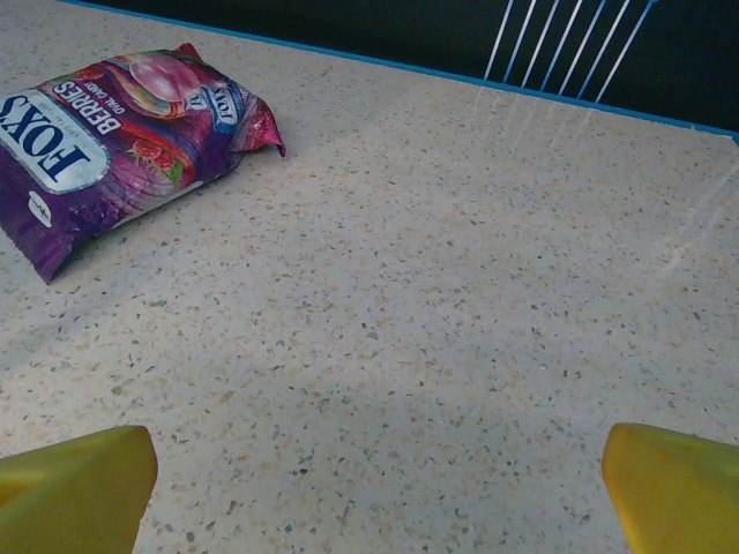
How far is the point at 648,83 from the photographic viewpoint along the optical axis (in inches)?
15.86

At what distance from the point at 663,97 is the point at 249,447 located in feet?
1.500

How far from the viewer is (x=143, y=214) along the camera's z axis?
24.2 cm

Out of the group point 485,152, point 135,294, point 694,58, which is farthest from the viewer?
point 694,58

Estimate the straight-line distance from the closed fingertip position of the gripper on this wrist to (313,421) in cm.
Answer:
9.7

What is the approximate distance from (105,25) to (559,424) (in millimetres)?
444

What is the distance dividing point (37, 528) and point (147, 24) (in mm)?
433

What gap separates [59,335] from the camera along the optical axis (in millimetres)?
192

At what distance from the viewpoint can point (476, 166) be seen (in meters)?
0.315

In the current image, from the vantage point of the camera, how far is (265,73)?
0.357m

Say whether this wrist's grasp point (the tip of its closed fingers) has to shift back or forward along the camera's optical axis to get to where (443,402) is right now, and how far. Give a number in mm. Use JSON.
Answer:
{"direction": "forward", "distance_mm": 105}

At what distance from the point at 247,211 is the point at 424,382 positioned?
0.137 metres

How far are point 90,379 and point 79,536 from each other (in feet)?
0.424

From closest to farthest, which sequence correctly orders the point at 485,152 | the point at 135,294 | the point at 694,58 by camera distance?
the point at 135,294
the point at 485,152
the point at 694,58

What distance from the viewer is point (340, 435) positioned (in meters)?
0.182

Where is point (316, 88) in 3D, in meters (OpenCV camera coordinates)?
(-0.043, -0.152, 0.354)

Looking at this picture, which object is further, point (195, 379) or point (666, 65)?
point (666, 65)

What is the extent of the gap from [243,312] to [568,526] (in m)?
0.163

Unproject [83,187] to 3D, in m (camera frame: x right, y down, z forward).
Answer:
(-0.138, -0.045, 0.214)

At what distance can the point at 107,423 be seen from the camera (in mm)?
172

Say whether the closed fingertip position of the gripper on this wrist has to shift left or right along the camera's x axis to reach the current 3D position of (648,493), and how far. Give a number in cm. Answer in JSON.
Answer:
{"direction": "right", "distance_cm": 4.8}

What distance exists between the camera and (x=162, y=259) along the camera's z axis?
225 mm

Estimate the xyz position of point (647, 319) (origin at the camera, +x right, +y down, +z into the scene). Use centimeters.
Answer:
(15.2, 2.1, 24.7)

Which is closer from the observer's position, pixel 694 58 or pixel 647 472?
pixel 647 472

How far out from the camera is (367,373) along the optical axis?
0.662 ft

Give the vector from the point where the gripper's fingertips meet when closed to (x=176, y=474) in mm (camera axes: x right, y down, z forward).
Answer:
(-73, 36, 71)
